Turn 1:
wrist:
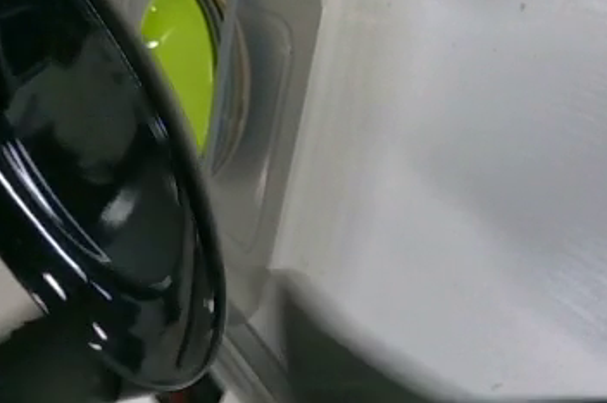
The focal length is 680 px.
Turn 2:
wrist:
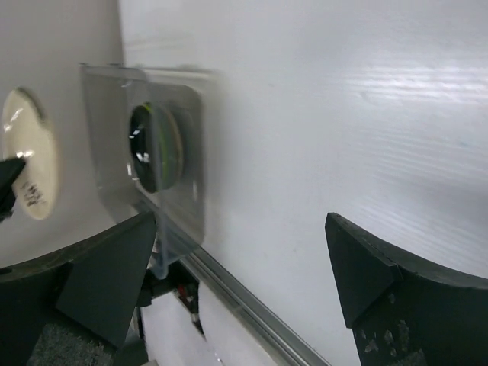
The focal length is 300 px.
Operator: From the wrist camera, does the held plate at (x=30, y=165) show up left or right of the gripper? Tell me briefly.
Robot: Going by the photo, left.
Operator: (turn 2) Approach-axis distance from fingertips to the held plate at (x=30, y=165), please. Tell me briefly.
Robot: 159 mm more.
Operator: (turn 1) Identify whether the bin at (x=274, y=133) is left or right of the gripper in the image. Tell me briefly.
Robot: Should be right.
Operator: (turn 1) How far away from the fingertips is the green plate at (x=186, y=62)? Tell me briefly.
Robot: The gap is 391 mm.
